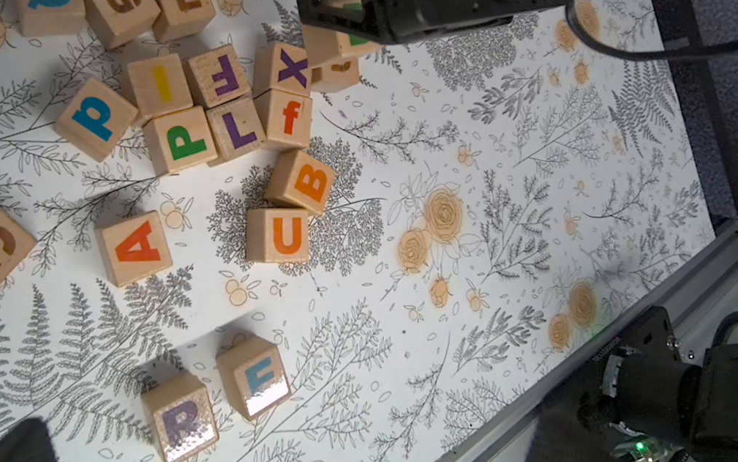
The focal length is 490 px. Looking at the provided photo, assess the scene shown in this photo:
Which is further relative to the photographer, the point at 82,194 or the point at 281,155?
the point at 281,155

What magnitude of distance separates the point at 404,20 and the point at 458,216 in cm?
26.4

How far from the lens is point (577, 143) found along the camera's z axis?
20.21 inches

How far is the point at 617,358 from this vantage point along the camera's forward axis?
1.670 feet

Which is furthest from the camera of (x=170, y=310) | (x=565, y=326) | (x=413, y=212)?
(x=565, y=326)

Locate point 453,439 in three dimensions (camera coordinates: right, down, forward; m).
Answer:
(0.058, 0.141, 0.406)

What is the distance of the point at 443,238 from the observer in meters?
0.405

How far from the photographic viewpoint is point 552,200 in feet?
1.595

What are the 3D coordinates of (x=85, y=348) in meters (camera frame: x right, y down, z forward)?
(-0.150, 0.058, 0.251)

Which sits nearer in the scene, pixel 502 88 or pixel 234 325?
pixel 234 325

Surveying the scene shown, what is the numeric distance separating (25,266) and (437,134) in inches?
11.81

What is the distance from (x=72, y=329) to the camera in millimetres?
247

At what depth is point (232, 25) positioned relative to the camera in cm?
29.8

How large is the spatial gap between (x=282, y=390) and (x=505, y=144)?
0.280 m

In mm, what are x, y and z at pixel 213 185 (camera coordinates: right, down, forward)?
(-96, -26, 292)

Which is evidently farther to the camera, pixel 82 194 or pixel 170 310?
pixel 170 310

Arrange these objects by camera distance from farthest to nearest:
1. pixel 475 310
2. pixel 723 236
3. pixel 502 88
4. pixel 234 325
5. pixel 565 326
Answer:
pixel 723 236 > pixel 565 326 > pixel 502 88 > pixel 475 310 > pixel 234 325

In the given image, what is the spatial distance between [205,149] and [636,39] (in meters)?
0.531

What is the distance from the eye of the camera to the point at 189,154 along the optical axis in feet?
0.833

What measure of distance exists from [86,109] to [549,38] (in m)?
0.433

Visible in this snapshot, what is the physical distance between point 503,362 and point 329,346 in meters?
0.167

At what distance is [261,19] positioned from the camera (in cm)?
31.1

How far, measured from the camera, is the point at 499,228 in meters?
0.444
